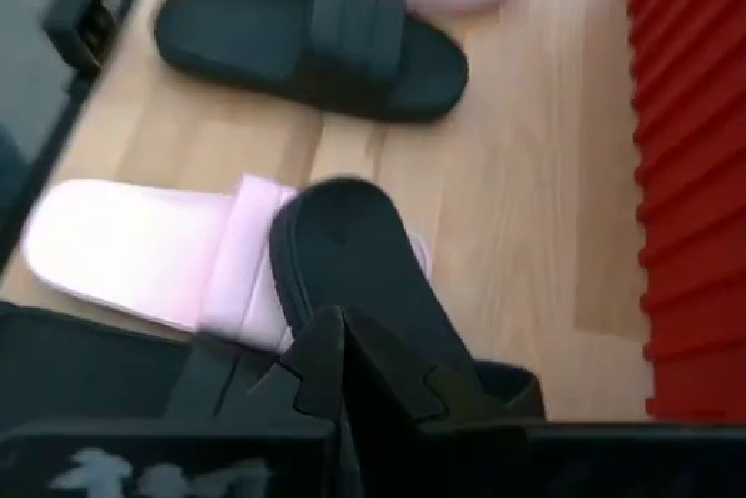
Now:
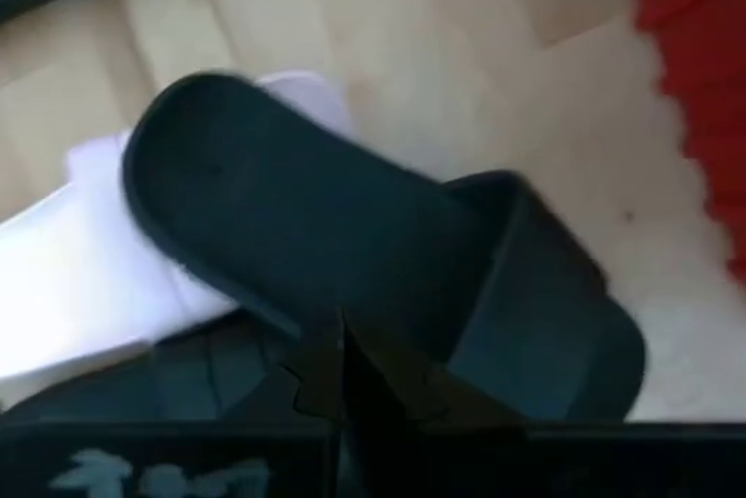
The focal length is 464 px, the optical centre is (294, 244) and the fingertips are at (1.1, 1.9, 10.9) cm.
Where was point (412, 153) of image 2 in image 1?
[460, 326]
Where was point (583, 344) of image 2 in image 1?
out of view
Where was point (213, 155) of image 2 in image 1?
[345, 231]
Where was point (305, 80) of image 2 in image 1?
[415, 238]
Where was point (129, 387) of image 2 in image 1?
[141, 355]
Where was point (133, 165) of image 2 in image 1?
[300, 206]
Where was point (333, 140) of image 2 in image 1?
[421, 276]
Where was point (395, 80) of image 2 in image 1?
[465, 283]
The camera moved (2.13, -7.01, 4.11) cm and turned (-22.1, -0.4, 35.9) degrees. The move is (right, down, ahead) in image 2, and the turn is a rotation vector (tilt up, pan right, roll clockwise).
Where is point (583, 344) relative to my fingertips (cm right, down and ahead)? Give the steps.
In image 1: out of view, so can't triangulate
Depth by eye ≈ 16.8 cm
Right of the camera = (x - centre x) · depth / focal length = (583 - 294) · 16.8 / 464 = 10.5 cm
Down from the camera = (y - centre y) · depth / focal length = (344 - 244) · 16.8 / 464 = 3.6 cm
From the fingertips = (right, down, depth) - fingertips = (10.5, 3.6, 16.8) - (1.1, 1.9, 10.9) = (9.4, 1.7, 5.9) cm
Would closing now pinch that exact spot? no
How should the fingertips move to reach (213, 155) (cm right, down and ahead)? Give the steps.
In image 1: (345, 231)
Lens distortion: small
With the camera's turn undone = (345, 231) rotated by (22.1, 0.4, -35.9) degrees = (276, 20)
Shift in y = 20 - 155 = -135 px
Pixels from centre = 20 - 244 = -224 px
Depth = (focal length · move down - pixels from centre · move ahead) / shift = (464 · (-7.01) - (-224) · 4.11) / (-135) = (-3252.64 - (-920.64)) / (-135) = -2332 / (-135) = 17.3 cm
Right of the camera = (x - centre x) · depth / focal length = (213 - 294) · 17.3 / 464 = -3.0 cm
Down from the camera = (y - centre y) · depth / focal length = (155 - 244) · 17.3 / 464 = -3.3 cm
From the fingertips = (right, down, depth) - fingertips = (-3.0, -3.3, 17.3) - (1.1, 1.9, 10.9) = (-4.1, -5.2, 6.4) cm
Would closing now pinch that exact spot? no
